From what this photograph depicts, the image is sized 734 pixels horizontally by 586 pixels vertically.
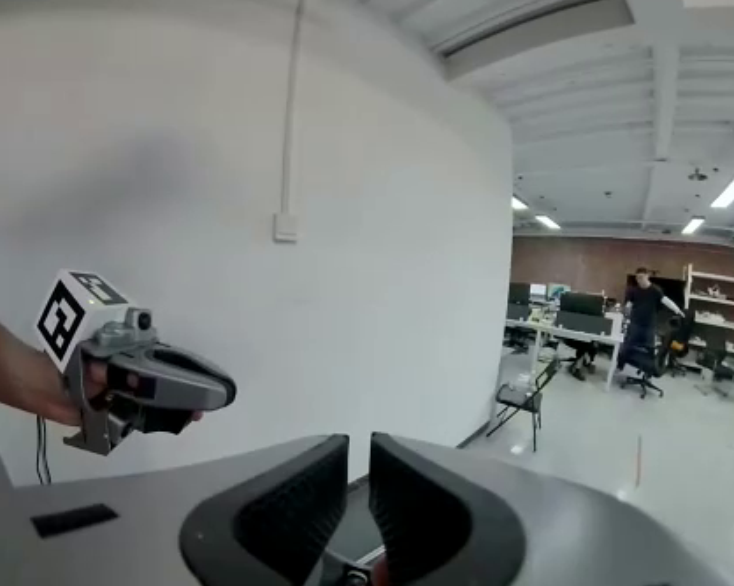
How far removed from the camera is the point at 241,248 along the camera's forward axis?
82.4cm

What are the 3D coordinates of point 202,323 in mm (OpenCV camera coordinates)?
(-525, 95, 762)

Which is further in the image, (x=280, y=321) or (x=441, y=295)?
(x=441, y=295)

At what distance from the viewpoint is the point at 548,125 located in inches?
78.29

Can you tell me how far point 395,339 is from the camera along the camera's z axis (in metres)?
1.326

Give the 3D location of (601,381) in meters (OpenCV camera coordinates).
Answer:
(3.643, 1.328, 3.210)

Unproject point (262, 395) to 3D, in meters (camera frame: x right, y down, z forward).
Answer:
(-0.390, 0.382, 0.908)

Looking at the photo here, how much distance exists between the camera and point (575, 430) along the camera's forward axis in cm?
212.9

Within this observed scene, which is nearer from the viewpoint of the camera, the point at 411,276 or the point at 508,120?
the point at 411,276

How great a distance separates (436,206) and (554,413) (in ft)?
9.100

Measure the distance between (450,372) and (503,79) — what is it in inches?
85.44

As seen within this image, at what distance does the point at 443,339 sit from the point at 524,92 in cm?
200.9

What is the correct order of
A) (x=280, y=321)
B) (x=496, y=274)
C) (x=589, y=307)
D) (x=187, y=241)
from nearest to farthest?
1. (x=187, y=241)
2. (x=280, y=321)
3. (x=496, y=274)
4. (x=589, y=307)

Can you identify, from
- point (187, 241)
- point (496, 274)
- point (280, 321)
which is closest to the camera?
point (187, 241)

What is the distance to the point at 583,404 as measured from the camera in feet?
8.612

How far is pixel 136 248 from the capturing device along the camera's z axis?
24.36 inches

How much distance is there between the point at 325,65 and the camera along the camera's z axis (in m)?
0.923

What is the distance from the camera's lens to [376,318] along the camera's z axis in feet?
4.038

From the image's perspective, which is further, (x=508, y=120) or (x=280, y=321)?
(x=508, y=120)

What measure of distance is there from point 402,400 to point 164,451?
1.163 m

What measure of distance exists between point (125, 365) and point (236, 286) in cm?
70.3

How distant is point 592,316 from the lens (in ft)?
10.104

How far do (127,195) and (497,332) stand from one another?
2458 millimetres
